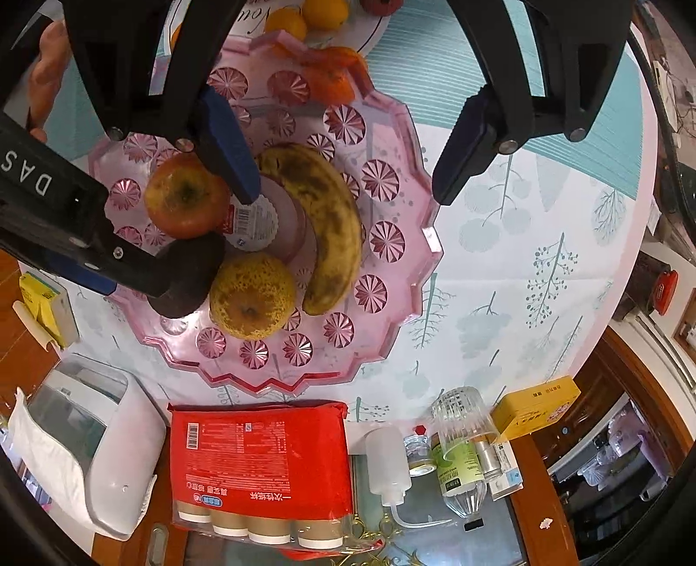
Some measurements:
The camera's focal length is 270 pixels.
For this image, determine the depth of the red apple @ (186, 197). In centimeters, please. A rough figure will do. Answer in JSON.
{"answer_cm": 15}

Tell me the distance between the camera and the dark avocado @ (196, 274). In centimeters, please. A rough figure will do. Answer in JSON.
{"answer_cm": 18}

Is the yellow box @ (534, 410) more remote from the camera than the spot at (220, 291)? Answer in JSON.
{"answer": true}

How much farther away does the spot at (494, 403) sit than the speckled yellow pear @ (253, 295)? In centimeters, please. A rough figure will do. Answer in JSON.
{"answer_cm": 19}

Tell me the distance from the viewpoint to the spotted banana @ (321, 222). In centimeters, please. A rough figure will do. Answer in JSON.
{"answer_cm": 17}

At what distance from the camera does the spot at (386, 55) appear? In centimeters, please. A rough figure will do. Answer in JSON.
{"answer_cm": 16}

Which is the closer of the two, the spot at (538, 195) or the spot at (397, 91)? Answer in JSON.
{"answer": "spot at (397, 91)"}

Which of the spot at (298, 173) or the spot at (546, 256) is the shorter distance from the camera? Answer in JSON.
{"answer": "spot at (298, 173)"}

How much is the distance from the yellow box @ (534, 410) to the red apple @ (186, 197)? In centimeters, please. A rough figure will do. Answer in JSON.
{"answer_cm": 53}

